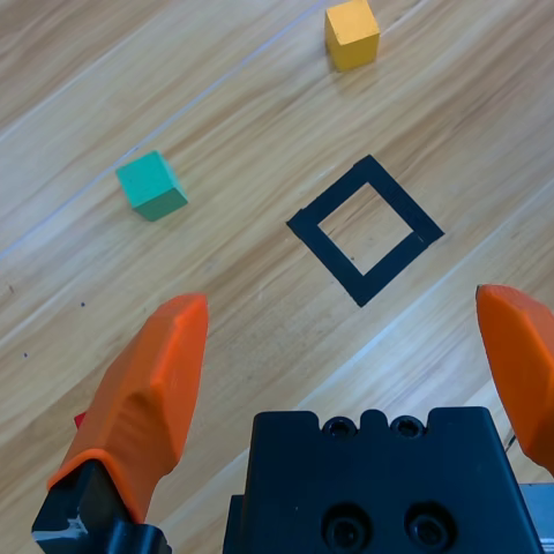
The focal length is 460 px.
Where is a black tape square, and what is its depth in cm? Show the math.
Pixel: (368, 172)
Opposite edges: (329, 188), (402, 270)
Size in the image = sqrt((402 - 329)^2 + (270 - 188)^2) = 110 px
Physical size ≈ 10.1 cm
Depth = focal length * physical size / size in the image = 460 * 10.1 / 110 = 42.2 cm
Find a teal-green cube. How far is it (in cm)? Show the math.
Pixel: (152, 191)
Opposite edges: (137, 159), (165, 215)
Size in the image = sqrt((165 - 137)^2 + (215 - 159)^2) = 63 px
Physical size ≈ 5.3 cm
Depth = focal length * physical size / size in the image = 460 * 5.3 / 63 = 38.7 cm
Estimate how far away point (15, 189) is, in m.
0.432
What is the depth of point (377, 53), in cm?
44.1
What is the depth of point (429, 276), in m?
0.403
